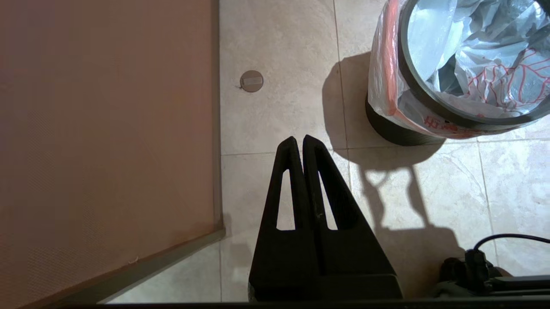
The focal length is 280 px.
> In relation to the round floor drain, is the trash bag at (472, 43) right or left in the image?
Right.
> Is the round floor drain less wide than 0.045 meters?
No.
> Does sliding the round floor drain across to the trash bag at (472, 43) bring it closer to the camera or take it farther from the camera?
Closer.
